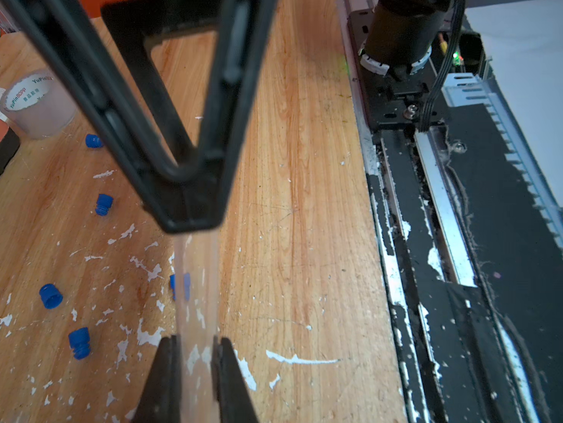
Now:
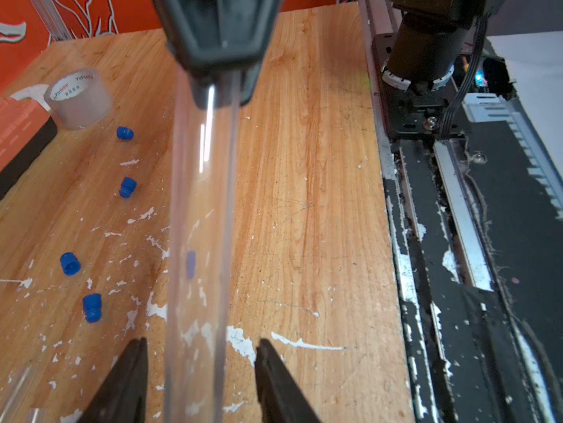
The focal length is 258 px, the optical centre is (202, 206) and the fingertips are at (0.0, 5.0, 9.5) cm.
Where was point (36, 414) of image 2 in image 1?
out of view
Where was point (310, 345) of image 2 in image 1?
[305, 360]
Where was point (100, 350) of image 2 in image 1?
[93, 387]
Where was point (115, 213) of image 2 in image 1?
[93, 234]
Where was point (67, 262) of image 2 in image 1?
[47, 295]
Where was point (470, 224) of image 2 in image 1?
[452, 218]
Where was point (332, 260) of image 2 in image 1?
[321, 268]
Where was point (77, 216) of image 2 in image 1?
[53, 240]
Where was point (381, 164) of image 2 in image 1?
[363, 159]
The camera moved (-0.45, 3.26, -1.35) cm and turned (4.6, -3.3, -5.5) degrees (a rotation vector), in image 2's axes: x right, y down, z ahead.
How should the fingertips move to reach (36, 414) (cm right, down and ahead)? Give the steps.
Same point in image 1: out of view, so can't triangulate
Estimated depth ~ 20.4 cm
Right of the camera ~ -13.2 cm
Down from the camera ~ 15.4 cm
Offset = (right, down, depth) - fingertips = (-13.2, 15.4, 20.4) - (0.0, 5.0, 9.5) = (-13.2, 10.4, 10.9) cm
Between the fingers? no
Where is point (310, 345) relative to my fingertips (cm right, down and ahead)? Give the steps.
Same point in image 1: (305, 360)
Lens distortion: small
Without the rotation = (305, 360) rotated by (-4.6, 3.3, 5.5) degrees = (311, 405)
Parallax in y = 405 - 345 = 60 px
Pixels from centre = 405 - 206 = 199 px
Depth = (focal length * move down - pixels from centre * move ahead) / parallax = (258 * 3.26 - 199 * (-1.35)) / 60 = (841.08 - (-268.65)) / 60 = 1109.73 / 60 = 18.5 cm
Right of the camera ~ 7.8 cm
Down from the camera ~ 9.3 cm
Offset = (right, down, depth) - fingertips = (7.8, 9.3, 18.5) - (0.0, 5.0, 9.5) = (7.8, 4.3, 9.0) cm
Between the fingers? no
